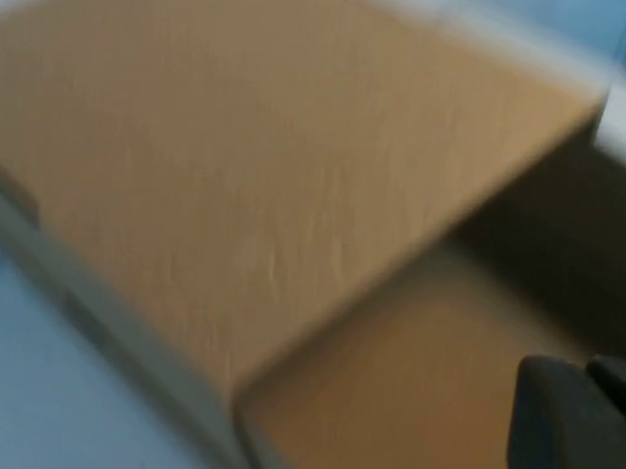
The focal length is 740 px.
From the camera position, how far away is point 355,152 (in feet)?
1.281

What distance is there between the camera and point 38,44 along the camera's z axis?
0.486 meters

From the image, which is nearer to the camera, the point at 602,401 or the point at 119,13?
the point at 602,401

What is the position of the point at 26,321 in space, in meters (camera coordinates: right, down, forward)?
(-0.235, 0.071, 0.602)

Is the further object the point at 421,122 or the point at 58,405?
the point at 58,405

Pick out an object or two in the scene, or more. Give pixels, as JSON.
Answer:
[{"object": "open drawer", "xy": [393, 391]}]

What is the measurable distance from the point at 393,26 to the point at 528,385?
0.375 meters

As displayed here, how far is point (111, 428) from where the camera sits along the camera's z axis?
1.748ft

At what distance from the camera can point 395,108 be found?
40.8 cm

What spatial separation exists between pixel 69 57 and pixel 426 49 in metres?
0.223

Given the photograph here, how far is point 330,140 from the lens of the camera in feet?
1.306

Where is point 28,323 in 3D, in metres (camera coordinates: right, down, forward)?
(-0.232, 0.073, 0.600)

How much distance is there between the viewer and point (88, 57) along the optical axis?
1.543 feet

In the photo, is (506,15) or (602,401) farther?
(506,15)

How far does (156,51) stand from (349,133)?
0.484ft

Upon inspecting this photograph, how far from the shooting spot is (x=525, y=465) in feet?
0.358

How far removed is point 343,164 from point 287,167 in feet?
0.097

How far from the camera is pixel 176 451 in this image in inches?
20.24
